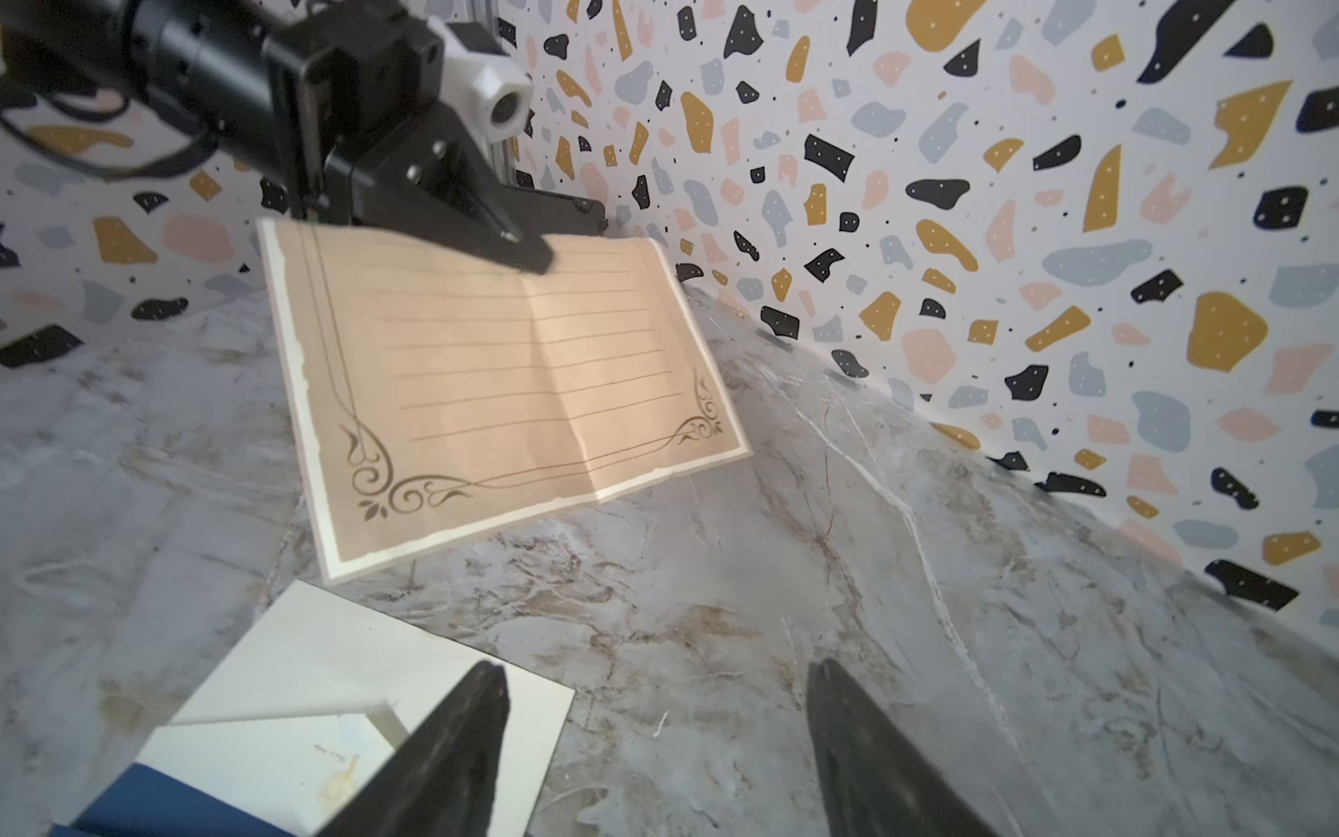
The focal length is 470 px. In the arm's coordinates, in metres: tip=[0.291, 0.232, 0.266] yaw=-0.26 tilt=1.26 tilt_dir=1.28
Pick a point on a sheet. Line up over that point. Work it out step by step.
Sheet: at (494, 376)
Where the gripper would land: below the picture
Offset right in the picture ≈ -0.066 m
Offset up in the picture ≈ 0.114 m
Picture right, in the arm's axes = (cos(yaw), sin(yaw)) = (cos(-0.26), sin(-0.26)) = (0.966, -0.257)
Picture up, in the arm's axes = (-sin(yaw), cos(yaw)) = (0.257, 0.966)
Move = offset right * picture right + offset up * picture up = -0.066 * (0.966, -0.257) + 0.114 * (0.257, 0.966) = (-0.034, 0.127) m
Target = tip + move = (0.291, 0.232) + (-0.034, 0.127) = (0.257, 0.359) m
Length of the move = sqrt((-0.034)^2 + 0.127^2) = 0.131 m
Already lined up (within 0.02 m)? 0.131 >= 0.02, so no
